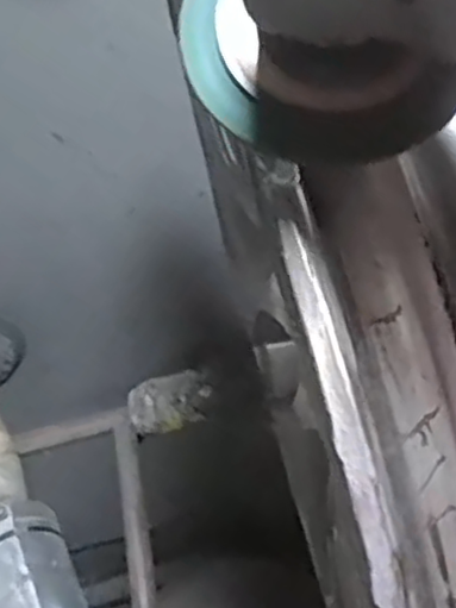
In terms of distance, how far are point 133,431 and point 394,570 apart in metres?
0.53

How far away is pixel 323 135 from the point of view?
247mm

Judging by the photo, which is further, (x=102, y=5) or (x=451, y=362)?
(x=102, y=5)

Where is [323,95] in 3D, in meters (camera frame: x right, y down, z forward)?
(0.030, -0.065, 0.248)

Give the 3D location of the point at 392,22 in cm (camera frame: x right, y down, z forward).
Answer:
(4.2, -7.3, 20.3)

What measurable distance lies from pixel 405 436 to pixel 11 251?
0.69m

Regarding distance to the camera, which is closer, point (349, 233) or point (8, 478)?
point (349, 233)

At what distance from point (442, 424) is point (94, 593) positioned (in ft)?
3.58

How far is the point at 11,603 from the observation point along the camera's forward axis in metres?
0.61

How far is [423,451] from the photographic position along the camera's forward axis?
0.26 meters

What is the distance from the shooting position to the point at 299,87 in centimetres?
25.1

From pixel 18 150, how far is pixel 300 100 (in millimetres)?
594

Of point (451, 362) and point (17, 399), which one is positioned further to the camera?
point (17, 399)

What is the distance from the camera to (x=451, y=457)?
26.5 centimetres

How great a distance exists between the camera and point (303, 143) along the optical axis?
0.814ft

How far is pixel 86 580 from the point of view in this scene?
1264mm

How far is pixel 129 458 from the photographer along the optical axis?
0.74 m

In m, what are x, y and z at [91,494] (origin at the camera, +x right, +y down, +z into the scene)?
(-0.202, 0.281, 1.280)

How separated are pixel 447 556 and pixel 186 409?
1.667ft

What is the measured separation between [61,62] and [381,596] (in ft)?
2.00

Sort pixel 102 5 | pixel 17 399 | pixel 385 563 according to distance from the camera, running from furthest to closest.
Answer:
pixel 17 399 > pixel 102 5 > pixel 385 563

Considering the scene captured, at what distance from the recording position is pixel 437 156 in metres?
0.29

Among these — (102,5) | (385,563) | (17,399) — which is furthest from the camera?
(17,399)
